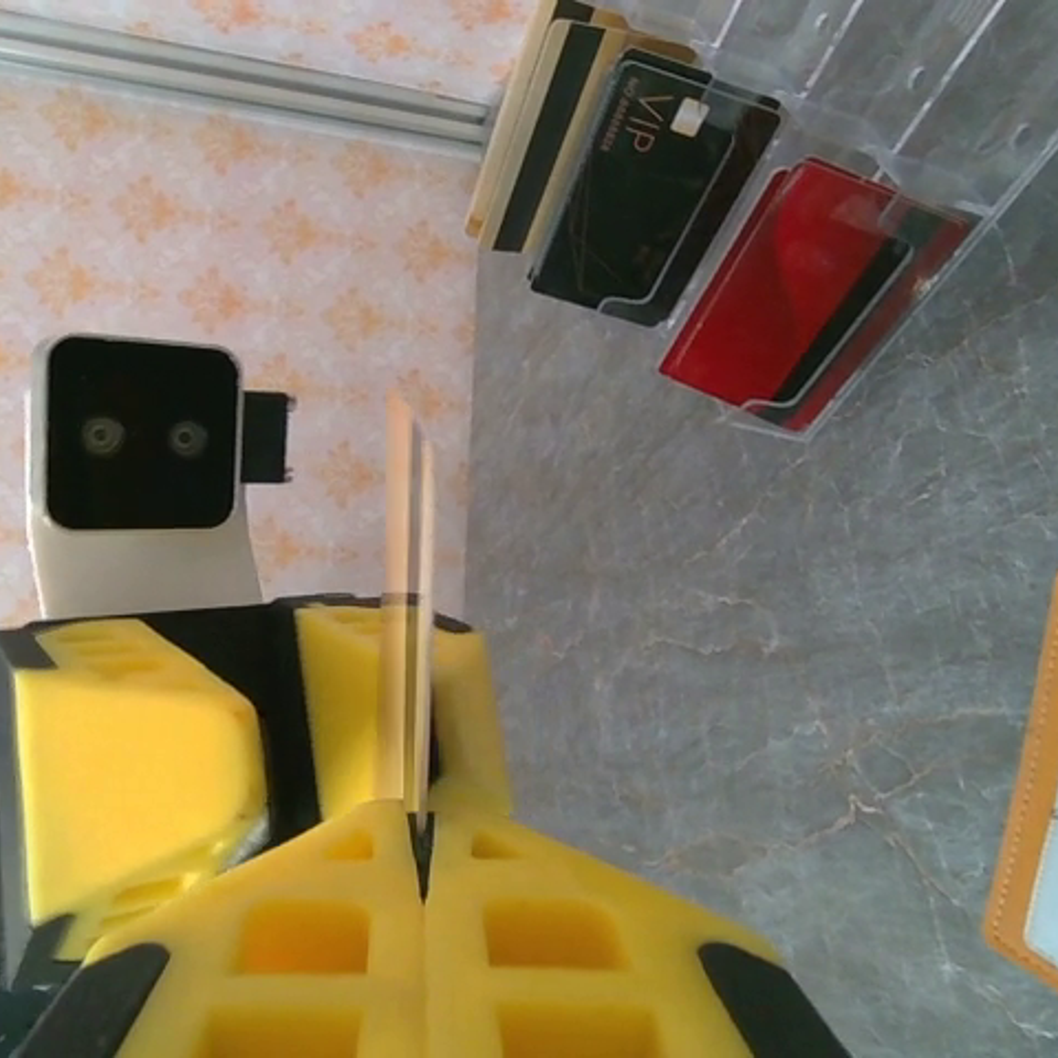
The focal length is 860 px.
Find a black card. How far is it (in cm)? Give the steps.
Pixel: (677, 144)
Edges: (608, 313), (707, 72)
Size in the image = √((707 − 608)² + (313 − 72)²) = 261 px
Real size ≈ 8.9 cm
Distance from the camera = focal length × real size ÷ size in the image = 860 × 8.9 ÷ 261 = 29.3 cm
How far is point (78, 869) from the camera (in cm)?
11.1
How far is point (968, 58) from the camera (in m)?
0.261
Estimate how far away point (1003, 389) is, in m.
0.244
